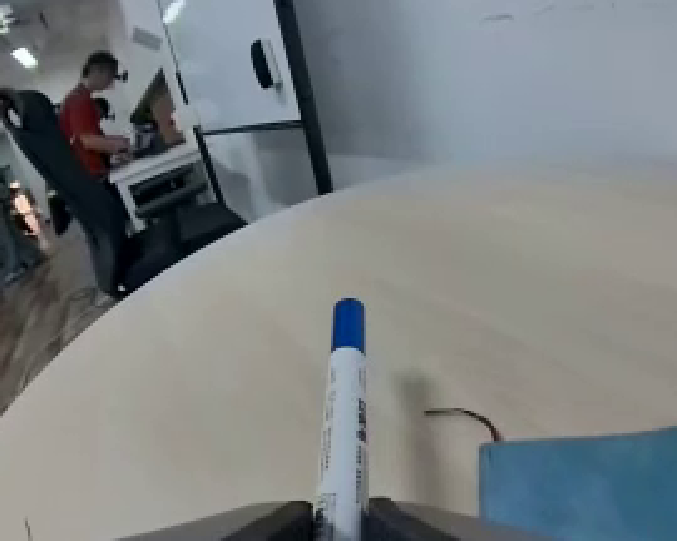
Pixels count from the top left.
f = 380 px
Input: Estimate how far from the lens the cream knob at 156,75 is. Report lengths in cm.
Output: No cream knob in view, so I can't say.
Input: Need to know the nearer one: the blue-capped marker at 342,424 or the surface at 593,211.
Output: the blue-capped marker at 342,424
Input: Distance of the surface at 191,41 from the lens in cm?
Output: 137.7 centimetres
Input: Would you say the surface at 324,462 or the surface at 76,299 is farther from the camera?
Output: the surface at 76,299
